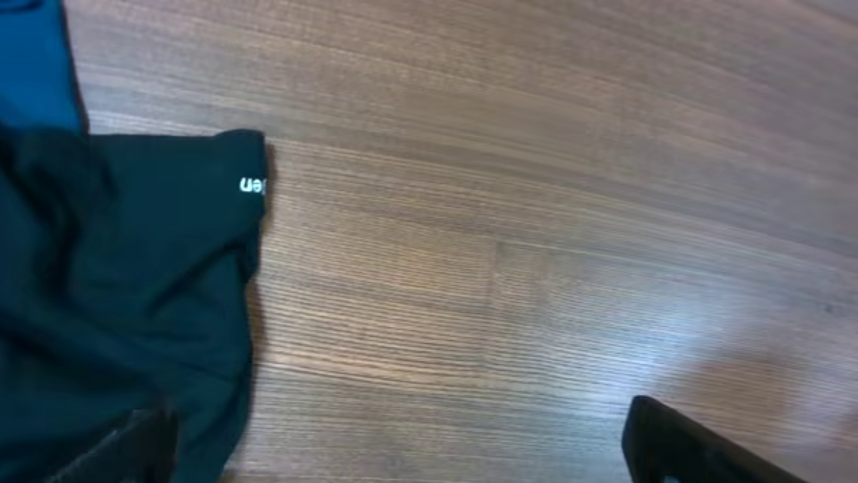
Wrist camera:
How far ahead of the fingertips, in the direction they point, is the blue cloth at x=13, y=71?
~18.6 centimetres
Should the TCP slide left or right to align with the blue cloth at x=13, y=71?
left
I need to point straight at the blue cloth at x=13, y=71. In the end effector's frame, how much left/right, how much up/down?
left: 20.5 centimetres; up: 5.4 centimetres
